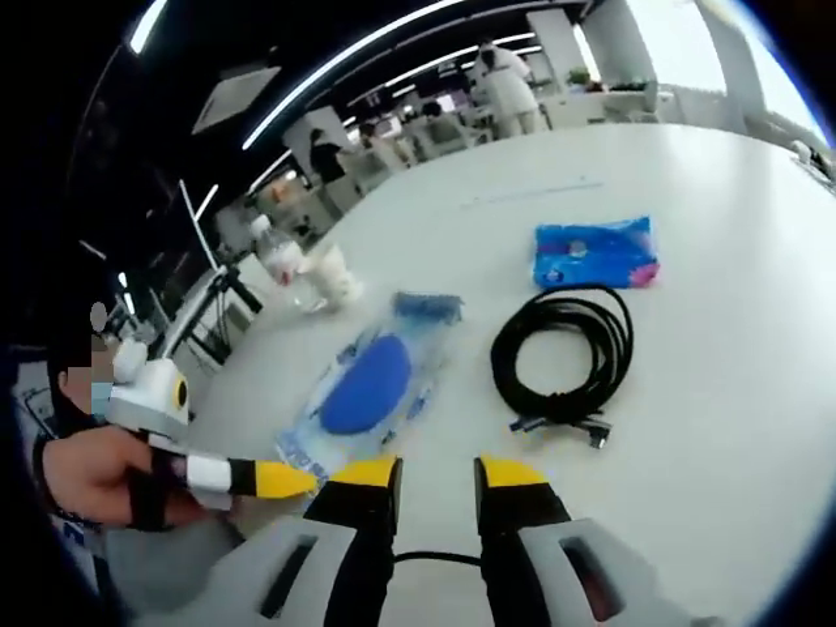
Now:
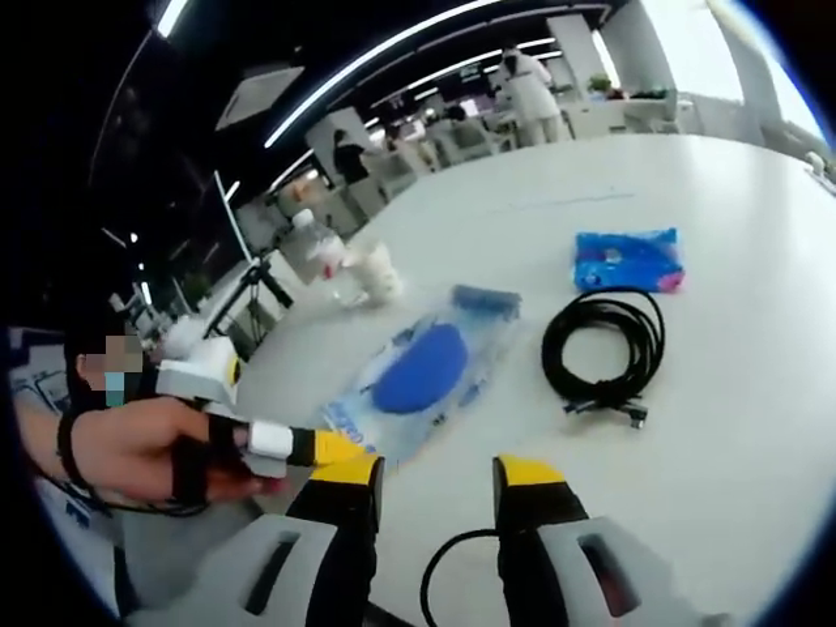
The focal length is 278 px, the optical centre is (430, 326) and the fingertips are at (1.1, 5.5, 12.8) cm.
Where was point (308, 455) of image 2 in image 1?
[251, 486]
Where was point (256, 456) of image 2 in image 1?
[197, 490]
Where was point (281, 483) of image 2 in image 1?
[240, 509]
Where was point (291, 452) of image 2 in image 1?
[231, 485]
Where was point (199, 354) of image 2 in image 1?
[142, 379]
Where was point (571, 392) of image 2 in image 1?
[523, 406]
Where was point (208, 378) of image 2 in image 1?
[147, 407]
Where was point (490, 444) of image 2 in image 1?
[438, 464]
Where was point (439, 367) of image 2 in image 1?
[382, 383]
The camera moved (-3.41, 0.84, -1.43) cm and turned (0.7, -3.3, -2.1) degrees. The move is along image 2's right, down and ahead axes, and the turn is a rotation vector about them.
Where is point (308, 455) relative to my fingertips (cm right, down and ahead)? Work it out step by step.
Match in image 1: (251, 486)
Lens distortion: too large to triangulate
Depth by eye ≈ 17.0 cm
Right of the camera ≈ -8.7 cm
Down from the camera ≈ 9.2 cm
Offset = (right, down, depth) - fingertips = (-8.7, 9.2, 17.0) - (1.1, 5.5, 12.8) = (-9.8, 3.7, 4.2) cm
Between the fingers? no
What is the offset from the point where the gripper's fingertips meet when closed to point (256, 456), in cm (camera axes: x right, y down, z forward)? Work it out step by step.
Match in image 1: (197, 490)
Lens distortion: too large to triangulate
Depth by eye ≈ 15.1 cm
Right of the camera ≈ -12.2 cm
Down from the camera ≈ 9.1 cm
Offset = (right, down, depth) - fingertips = (-12.2, 9.1, 15.1) - (1.1, 5.5, 12.8) = (-13.3, 3.6, 2.3) cm
Between the fingers? no
